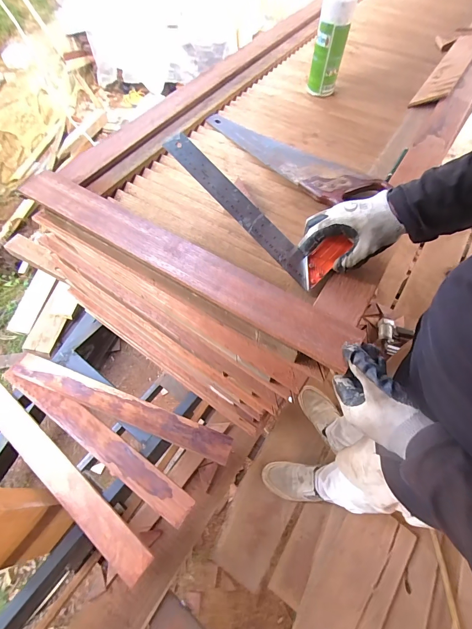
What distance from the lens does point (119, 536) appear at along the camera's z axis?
642mm

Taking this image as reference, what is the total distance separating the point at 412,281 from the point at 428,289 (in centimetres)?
7.5

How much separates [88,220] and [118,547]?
0.648 metres

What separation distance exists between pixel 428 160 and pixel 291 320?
18.29 inches

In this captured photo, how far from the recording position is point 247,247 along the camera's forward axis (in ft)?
1.662

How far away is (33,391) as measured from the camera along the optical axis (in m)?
0.791

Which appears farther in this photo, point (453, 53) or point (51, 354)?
point (51, 354)

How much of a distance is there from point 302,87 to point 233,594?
1974 millimetres

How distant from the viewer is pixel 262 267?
19.21 inches

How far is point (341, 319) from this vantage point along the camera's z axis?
40.5cm

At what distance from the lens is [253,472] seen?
1.057m

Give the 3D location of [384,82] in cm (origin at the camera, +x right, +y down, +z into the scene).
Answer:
(37.3, -58.2, 76.8)

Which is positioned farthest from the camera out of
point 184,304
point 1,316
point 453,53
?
point 1,316

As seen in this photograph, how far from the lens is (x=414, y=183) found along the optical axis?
1.252 feet

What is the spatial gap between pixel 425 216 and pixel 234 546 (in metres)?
1.031

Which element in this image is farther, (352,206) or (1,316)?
(1,316)

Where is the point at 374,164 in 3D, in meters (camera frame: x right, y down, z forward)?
(0.270, -0.293, 0.598)

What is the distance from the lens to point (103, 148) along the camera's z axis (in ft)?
1.930

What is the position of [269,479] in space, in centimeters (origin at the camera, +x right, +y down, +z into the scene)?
(10.9, 53.9, 100.0)

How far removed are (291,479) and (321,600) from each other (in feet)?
1.026

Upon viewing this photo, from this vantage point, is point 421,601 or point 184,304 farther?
point 421,601

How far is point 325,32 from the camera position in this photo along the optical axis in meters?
0.626

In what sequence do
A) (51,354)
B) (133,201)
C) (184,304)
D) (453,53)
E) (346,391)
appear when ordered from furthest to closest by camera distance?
(51,354) > (453,53) > (133,201) > (184,304) > (346,391)
